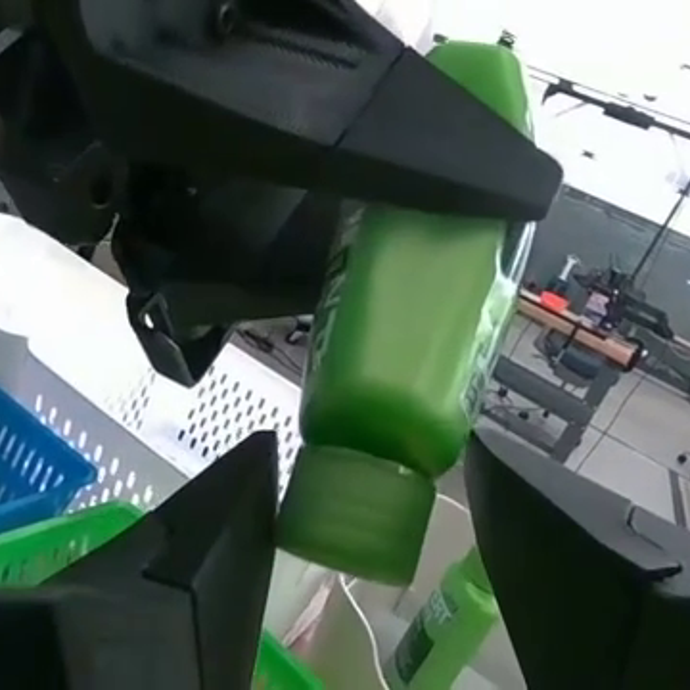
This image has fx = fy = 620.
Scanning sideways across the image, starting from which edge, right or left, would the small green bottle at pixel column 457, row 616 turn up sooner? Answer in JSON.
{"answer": "right"}
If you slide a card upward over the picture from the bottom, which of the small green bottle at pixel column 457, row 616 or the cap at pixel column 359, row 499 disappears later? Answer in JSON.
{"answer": "the cap"}
